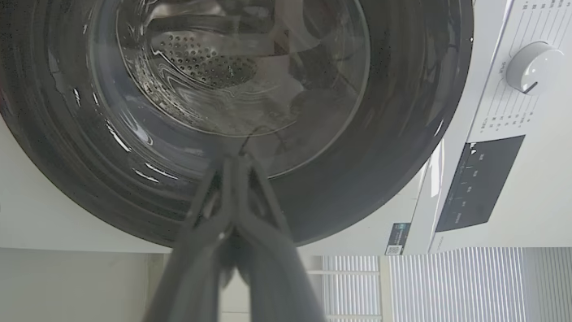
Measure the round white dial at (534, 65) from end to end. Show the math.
Physical size ≈ 5.7 cm
Endpoints: (521, 92), (546, 43)
Size in the image = sqrt((546 - 521)^2 + (92 - 43)^2) = 55 px
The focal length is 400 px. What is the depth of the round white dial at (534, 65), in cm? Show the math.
Depth = focal length * physical size / size in the image = 400 * 5.7 / 55 = 41.5 cm
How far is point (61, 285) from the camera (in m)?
1.011
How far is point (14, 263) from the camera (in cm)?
82.2
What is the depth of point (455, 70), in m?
0.389
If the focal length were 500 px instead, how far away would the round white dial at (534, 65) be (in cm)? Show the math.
Depth = focal length * physical size / size in the image = 500 * 5.7 / 55 = 51.8 cm
